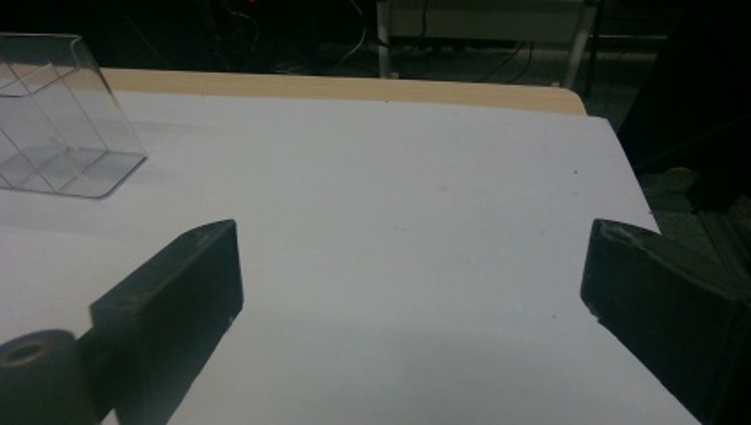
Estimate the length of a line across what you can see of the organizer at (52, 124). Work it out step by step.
True span ≈ 11.2 cm
Edges: (73, 36), (73, 195)
Apparent span = 195 − 36 = 159 px
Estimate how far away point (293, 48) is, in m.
1.585
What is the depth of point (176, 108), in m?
0.382
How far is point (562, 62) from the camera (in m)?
1.826
